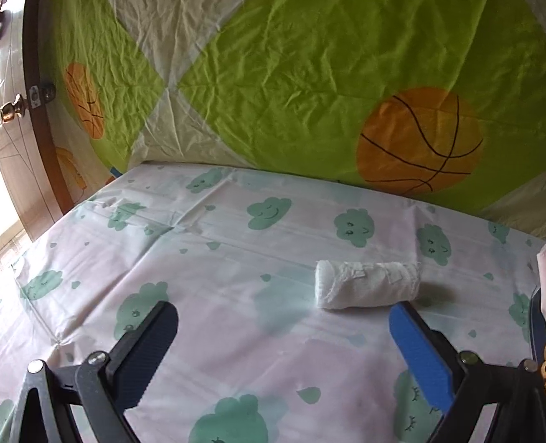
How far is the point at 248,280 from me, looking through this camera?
20.4 cm
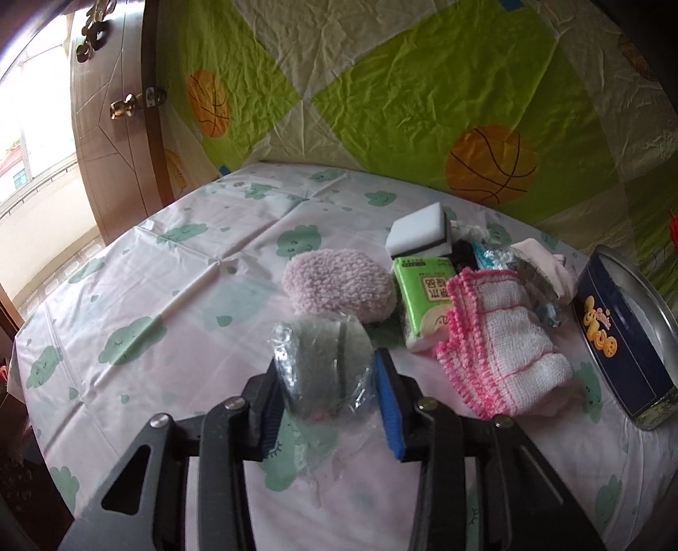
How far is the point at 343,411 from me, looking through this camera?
9.9 cm
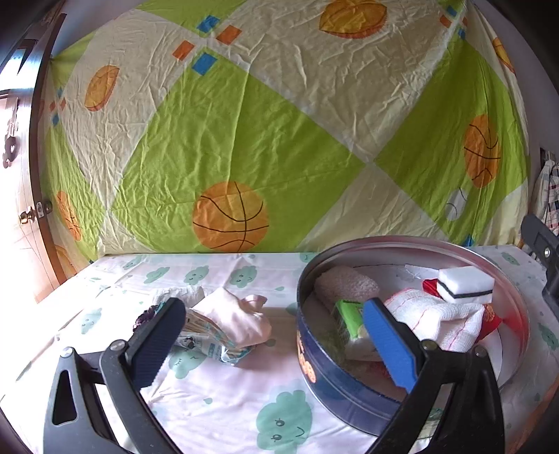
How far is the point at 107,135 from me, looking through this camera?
32.8 cm
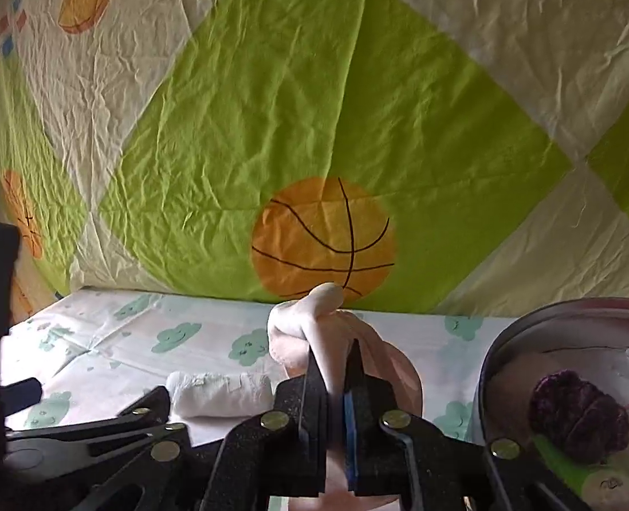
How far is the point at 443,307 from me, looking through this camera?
35.2 cm
